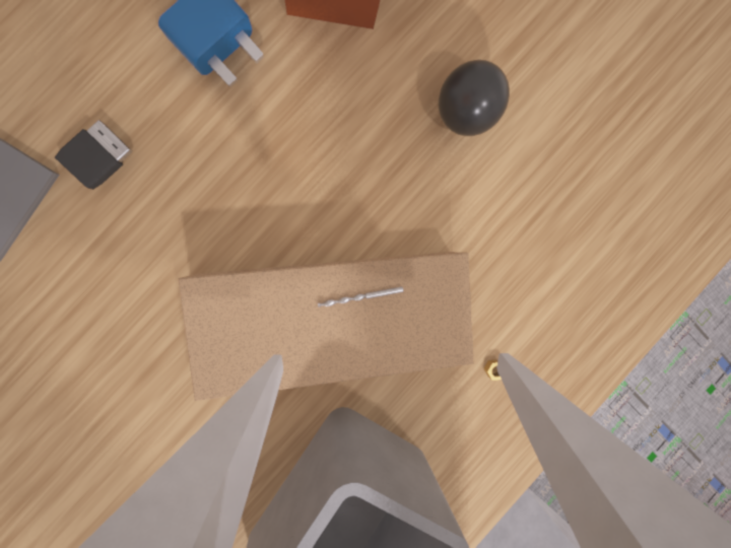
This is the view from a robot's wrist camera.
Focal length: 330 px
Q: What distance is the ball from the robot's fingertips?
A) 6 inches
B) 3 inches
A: A)
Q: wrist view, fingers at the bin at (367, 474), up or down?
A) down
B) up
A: A)
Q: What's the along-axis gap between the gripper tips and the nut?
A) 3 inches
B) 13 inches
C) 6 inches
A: A)
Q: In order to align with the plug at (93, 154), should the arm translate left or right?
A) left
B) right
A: A)
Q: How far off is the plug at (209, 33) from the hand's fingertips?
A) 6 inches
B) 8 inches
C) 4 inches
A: B)
